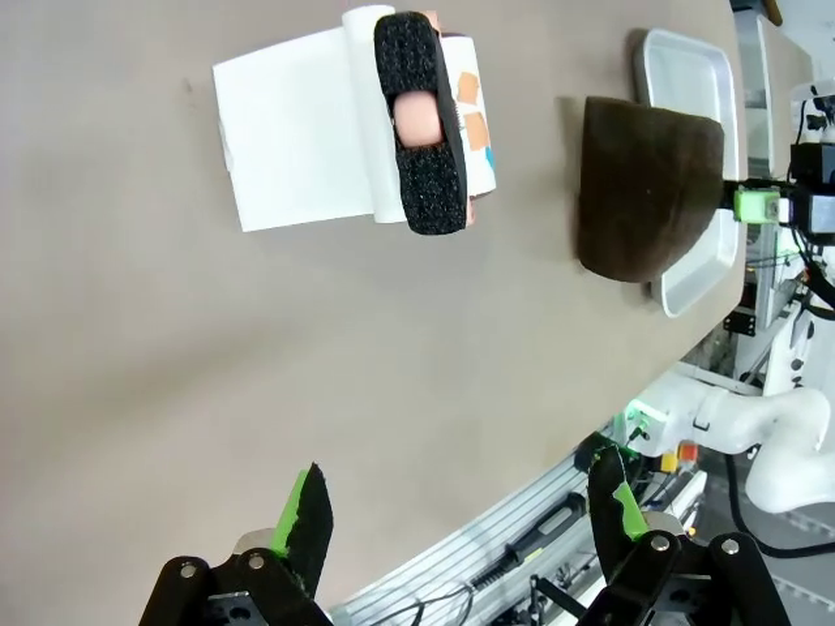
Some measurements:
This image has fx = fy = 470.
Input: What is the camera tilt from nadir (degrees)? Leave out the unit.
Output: 37
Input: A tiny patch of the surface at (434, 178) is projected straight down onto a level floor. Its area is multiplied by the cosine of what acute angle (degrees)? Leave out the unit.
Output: 35
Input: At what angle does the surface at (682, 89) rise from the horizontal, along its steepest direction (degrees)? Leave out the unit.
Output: 1
